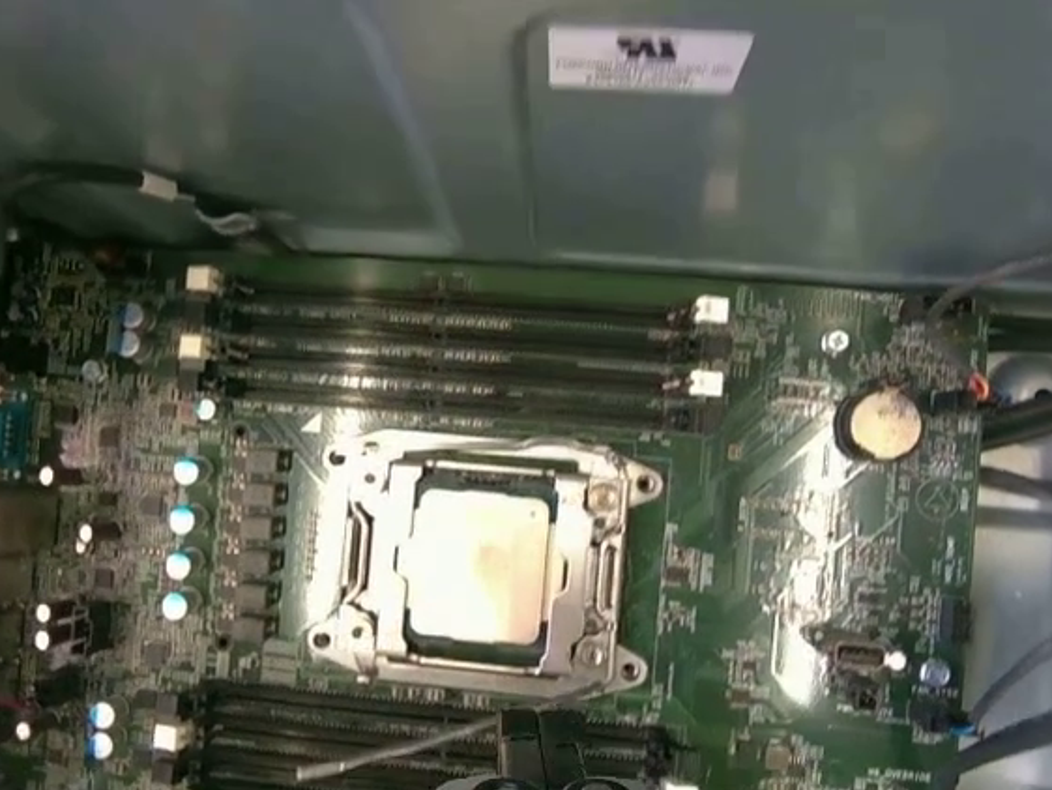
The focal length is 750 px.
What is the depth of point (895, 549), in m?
0.219
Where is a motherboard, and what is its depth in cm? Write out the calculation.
Location: (380, 504)
Edges: (31, 569), (966, 611)
Size in the image = √((966 − 31)² + (611 − 569)²) = 936 px
Actual size ≈ 28.8 cm
Depth = focal length × actual size ÷ size in the image = 750 × 28.8 ÷ 936 = 23.1 cm
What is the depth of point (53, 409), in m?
0.239
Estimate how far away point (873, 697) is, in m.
0.215
